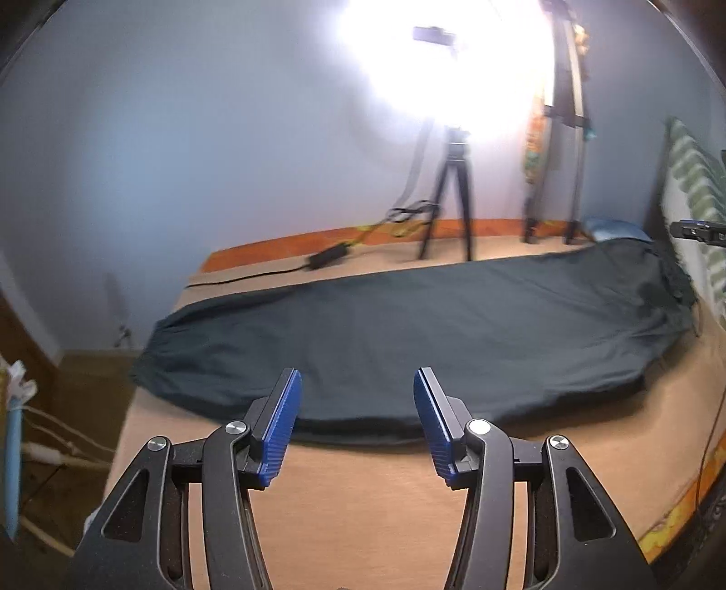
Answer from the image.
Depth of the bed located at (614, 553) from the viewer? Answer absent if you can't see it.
absent

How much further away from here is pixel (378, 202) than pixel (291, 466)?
11.8 in

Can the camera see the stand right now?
Yes

